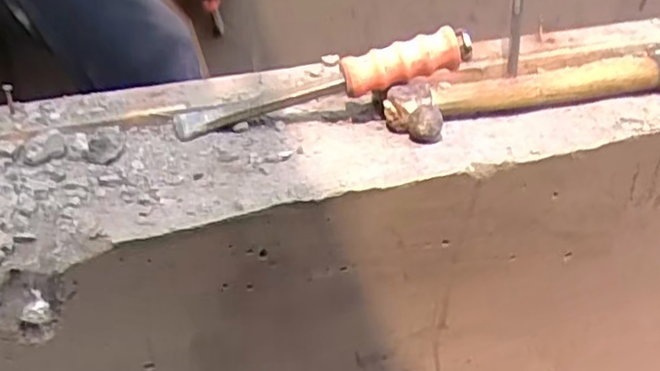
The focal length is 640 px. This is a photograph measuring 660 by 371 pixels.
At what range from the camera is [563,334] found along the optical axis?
55.9 centimetres

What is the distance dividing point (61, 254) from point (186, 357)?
0.369 ft

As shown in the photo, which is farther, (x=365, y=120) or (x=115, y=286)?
(x=365, y=120)

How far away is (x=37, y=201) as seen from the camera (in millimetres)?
404

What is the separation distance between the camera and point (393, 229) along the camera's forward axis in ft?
1.435

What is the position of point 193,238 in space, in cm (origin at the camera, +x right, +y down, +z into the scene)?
(-8.3, 3.2, 38.6)

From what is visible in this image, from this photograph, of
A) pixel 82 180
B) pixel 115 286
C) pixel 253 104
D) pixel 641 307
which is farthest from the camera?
pixel 641 307

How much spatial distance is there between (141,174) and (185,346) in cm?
12.0

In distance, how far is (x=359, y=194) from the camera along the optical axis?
412 millimetres

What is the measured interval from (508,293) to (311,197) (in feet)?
0.662

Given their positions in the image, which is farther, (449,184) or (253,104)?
(253,104)

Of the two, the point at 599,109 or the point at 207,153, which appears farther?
the point at 599,109

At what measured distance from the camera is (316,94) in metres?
0.491

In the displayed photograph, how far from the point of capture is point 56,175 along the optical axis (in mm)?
437

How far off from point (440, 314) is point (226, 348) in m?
0.169

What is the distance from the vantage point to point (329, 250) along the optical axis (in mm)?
427

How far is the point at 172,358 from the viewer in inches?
16.88

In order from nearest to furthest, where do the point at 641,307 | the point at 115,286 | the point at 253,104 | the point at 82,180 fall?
the point at 115,286 < the point at 82,180 < the point at 253,104 < the point at 641,307

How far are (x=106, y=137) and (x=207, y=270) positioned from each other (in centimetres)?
12.8

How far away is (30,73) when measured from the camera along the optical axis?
942 millimetres

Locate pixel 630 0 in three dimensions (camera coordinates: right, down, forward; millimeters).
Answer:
(602, -369, 1271)

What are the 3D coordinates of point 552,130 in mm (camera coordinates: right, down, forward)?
(169, -42, 482)

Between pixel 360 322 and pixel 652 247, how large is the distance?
0.266m
